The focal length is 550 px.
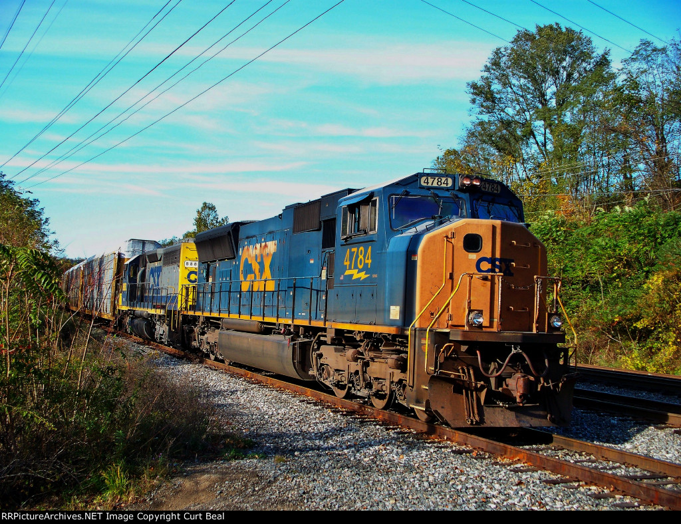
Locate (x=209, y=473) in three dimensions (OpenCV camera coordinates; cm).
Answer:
(-128, 205, 538)

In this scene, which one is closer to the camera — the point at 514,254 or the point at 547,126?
the point at 514,254

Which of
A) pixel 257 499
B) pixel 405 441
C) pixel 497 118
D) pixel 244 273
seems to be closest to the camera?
pixel 257 499

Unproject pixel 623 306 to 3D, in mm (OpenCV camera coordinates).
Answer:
(8158, 1275, 15938)

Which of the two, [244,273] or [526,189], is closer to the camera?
[244,273]

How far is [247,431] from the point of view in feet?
23.6

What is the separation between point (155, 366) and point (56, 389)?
4892 millimetres

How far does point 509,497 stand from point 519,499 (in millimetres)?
87

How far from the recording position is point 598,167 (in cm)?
2789

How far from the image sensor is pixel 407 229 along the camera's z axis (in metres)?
7.59

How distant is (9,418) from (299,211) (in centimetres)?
683

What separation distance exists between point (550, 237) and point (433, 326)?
14.8m

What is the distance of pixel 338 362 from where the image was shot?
881 cm

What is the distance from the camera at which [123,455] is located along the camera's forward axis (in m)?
5.36

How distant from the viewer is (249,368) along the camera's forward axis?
46.2 feet

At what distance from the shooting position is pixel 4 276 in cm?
524

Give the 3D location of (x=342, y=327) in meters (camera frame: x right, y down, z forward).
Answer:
(0.03, 1.02, 8.57)

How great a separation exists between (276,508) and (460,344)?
10.1ft

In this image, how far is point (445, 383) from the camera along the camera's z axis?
21.7 ft

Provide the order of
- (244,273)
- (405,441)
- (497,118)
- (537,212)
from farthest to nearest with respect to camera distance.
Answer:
(497,118), (537,212), (244,273), (405,441)

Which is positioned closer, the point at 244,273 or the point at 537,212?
the point at 244,273

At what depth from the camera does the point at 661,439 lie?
23.2ft

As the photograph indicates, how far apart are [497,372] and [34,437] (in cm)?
489
